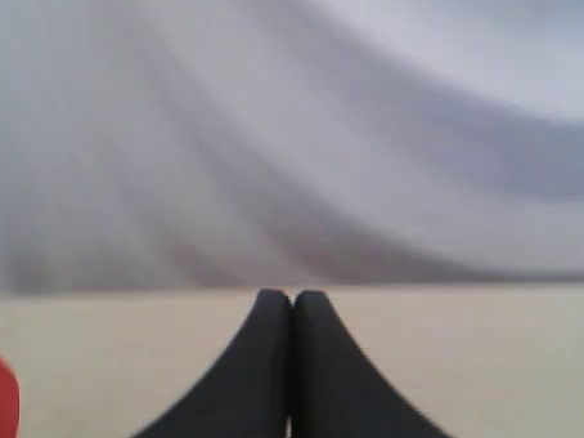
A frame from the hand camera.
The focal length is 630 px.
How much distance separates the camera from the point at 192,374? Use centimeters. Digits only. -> 56.5
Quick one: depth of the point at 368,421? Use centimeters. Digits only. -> 7.5
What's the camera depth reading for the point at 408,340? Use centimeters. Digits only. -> 59.2
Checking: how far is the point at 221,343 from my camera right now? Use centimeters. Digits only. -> 60.9
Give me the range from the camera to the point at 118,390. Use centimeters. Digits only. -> 55.1
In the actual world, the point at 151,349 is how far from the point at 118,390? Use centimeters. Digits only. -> 6.3
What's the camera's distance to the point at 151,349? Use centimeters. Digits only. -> 60.8
